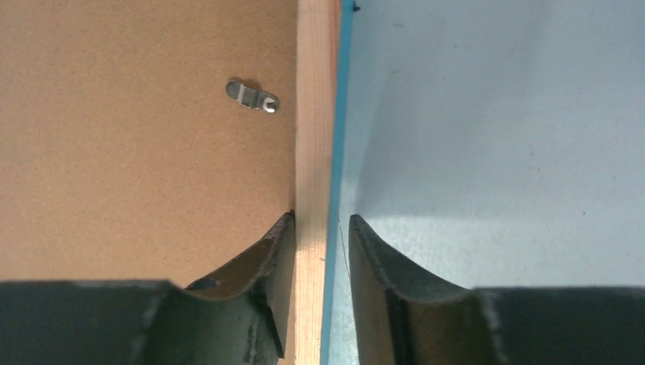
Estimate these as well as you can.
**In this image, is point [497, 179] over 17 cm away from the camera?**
No.

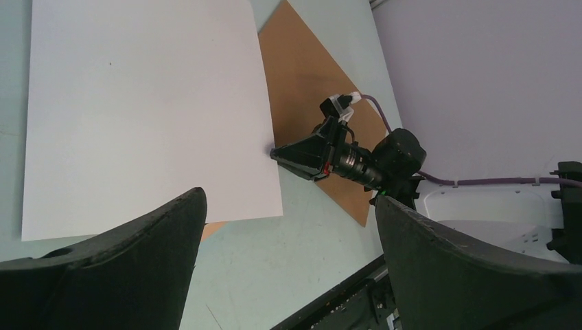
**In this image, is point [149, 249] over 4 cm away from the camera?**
Yes.

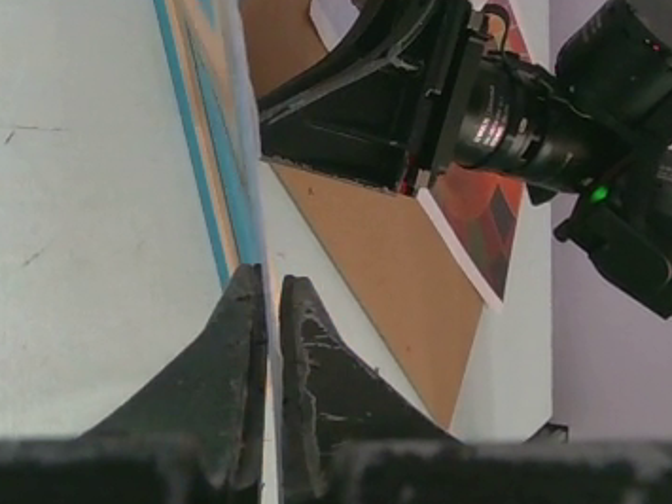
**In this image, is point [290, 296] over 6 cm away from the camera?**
Yes.

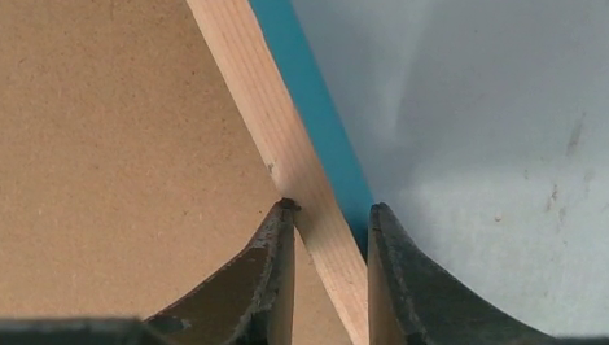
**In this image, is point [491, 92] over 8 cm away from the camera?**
Yes.

